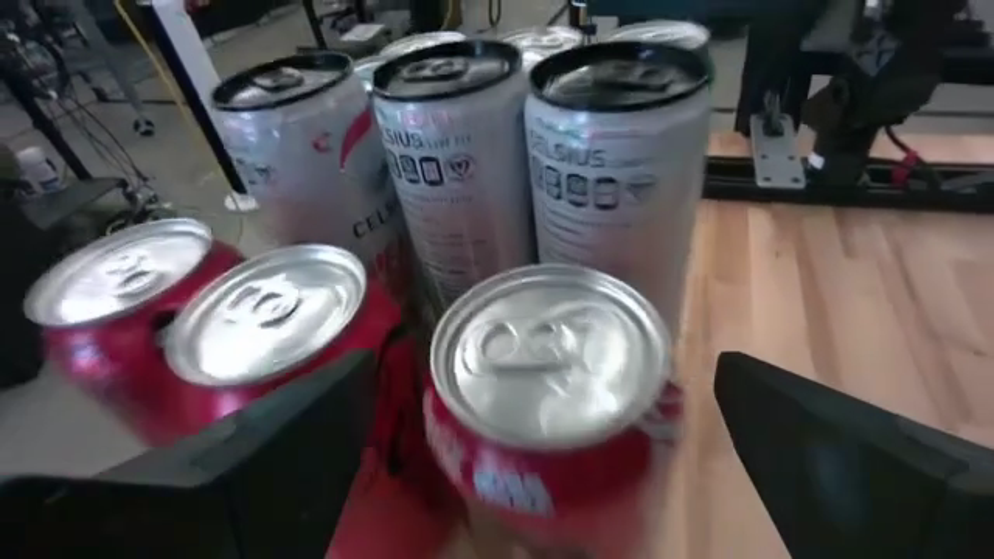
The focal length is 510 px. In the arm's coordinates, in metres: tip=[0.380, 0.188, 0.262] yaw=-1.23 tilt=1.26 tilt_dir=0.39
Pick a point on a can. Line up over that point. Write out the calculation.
Can: at (542, 387)
Where the gripper would land: (548, 374)
Offset right in the image ~ -0.002 m
Offset up in the image ~ -0.002 m
Image right, in the arm's axes = (cos(yaw), sin(yaw)) = (cos(-1.23), sin(-1.23)) = (0.334, -0.942)
Image up, in the arm's axes = (-sin(yaw), cos(yaw)) = (0.942, 0.334)
Move = offset right * image right + offset up * image up = -0.002 * (0.334, -0.942) + (-0.002) * (0.942, 0.334) = (-0.003, 0.001) m
New position = tip + move = (0.380, 0.188) + (-0.003, 0.001) = (0.377, 0.189) m
Distance to move = sqrt((-0.003)**2 + 0.001**2) = 0.003 m
Lined up already (within 0.02 m)? 0.003 < 0.02, so yes
